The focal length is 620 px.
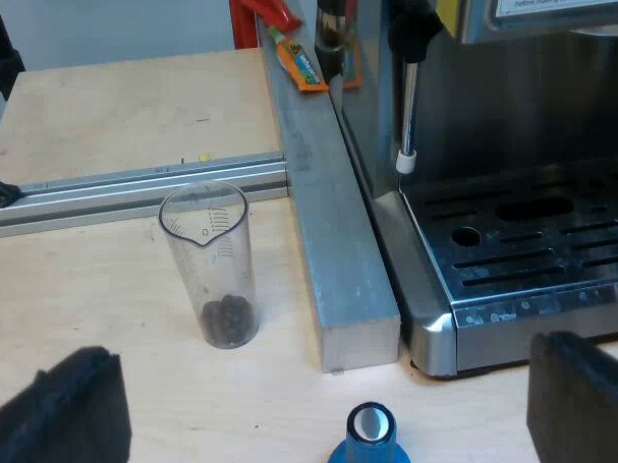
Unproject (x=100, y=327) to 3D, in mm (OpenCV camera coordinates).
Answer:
(-151, 70, 449)

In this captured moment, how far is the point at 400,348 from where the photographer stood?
0.420 meters

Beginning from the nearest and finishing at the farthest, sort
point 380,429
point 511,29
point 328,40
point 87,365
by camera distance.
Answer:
point 87,365, point 511,29, point 380,429, point 328,40

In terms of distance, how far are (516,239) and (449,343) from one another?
0.092m

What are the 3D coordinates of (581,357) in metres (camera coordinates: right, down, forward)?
(0.043, 0.020, 0.097)

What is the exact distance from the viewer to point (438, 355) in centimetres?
37.8

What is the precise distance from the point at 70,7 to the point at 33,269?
0.855 meters

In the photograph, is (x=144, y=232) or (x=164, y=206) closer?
(x=164, y=206)

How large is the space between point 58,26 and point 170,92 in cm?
66.7

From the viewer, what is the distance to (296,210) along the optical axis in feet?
1.498

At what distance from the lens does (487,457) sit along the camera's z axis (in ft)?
1.194

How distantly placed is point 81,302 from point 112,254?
5.1cm

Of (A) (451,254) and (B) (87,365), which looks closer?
(B) (87,365)

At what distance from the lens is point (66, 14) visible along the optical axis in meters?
1.193

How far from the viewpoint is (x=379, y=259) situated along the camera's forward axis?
1.359ft

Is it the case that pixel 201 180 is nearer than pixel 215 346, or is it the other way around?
pixel 215 346

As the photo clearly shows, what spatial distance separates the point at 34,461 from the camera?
0.077 metres

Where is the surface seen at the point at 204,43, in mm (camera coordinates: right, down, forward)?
(-211, -380, 1266)

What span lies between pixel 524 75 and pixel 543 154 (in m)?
0.074

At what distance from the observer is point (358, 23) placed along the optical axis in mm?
446

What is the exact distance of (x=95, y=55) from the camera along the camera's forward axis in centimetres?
125.6

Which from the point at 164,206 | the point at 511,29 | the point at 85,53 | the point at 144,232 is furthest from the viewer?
the point at 85,53

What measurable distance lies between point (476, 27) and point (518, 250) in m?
0.190
